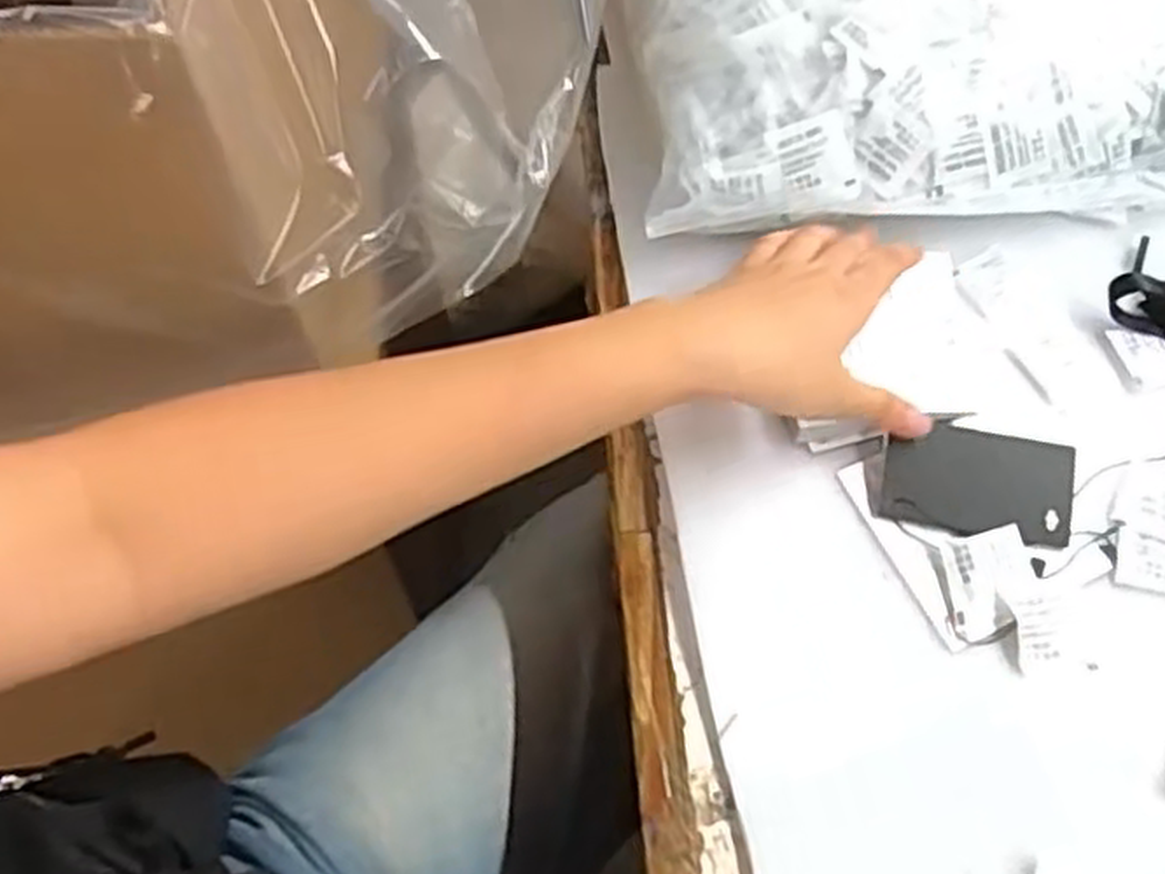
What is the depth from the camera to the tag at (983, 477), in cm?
50.8
